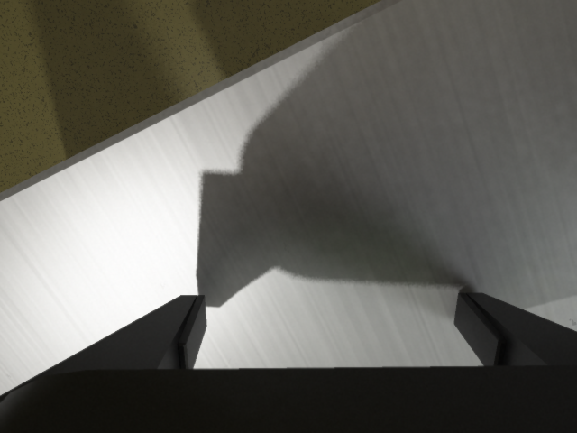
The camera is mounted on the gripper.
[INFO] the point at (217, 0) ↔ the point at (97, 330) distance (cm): 75
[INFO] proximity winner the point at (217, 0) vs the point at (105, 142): point at (105, 142)
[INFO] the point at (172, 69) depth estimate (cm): 77
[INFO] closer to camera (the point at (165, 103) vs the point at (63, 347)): point at (63, 347)
